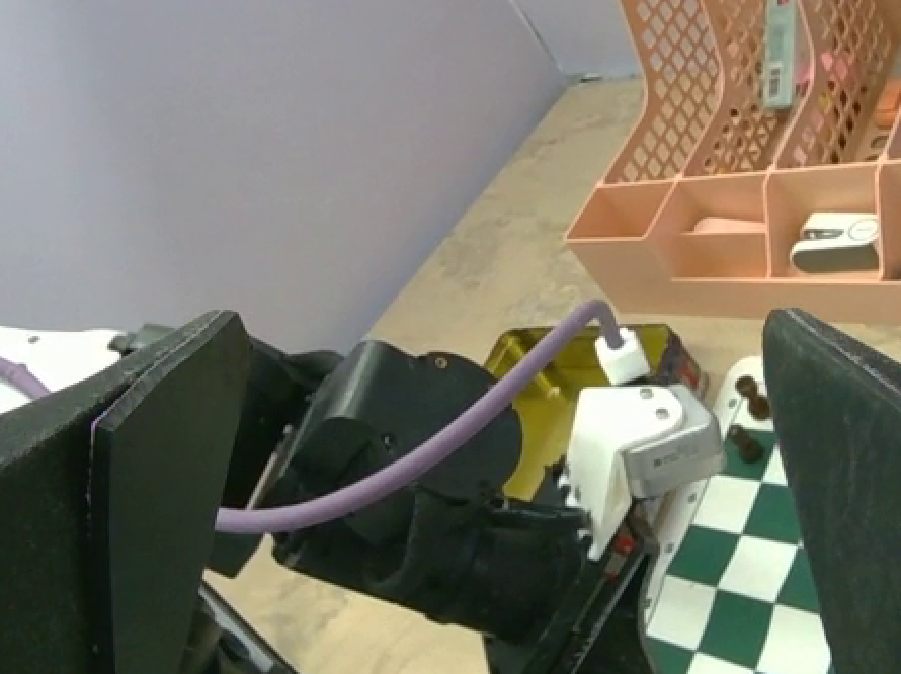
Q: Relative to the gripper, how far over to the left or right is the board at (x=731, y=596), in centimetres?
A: Looks like 12.6 centimetres to the right.
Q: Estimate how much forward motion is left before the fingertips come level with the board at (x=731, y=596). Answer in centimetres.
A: Estimated 7.0 centimetres.
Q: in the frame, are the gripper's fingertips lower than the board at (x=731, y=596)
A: No.
